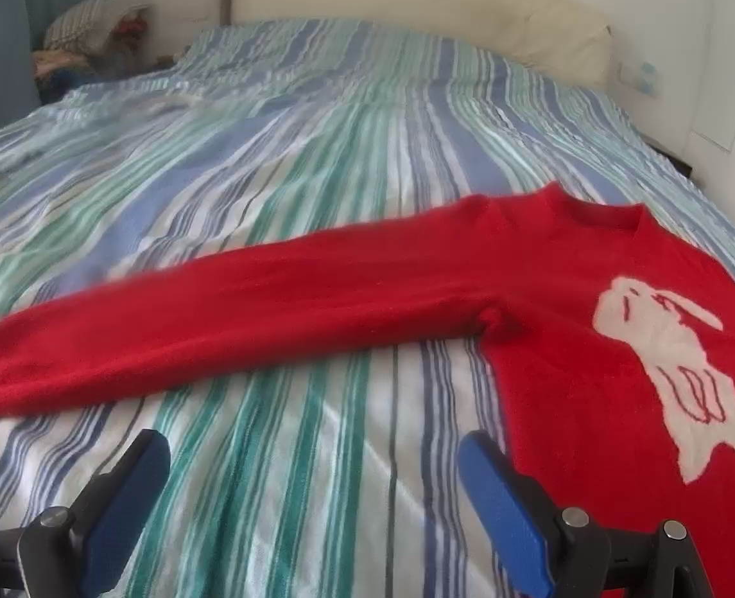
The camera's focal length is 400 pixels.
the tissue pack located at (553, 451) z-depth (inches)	Tissue pack not found.
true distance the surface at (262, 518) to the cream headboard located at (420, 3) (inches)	66.9
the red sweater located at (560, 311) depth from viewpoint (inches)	9.7
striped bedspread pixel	(291, 543)
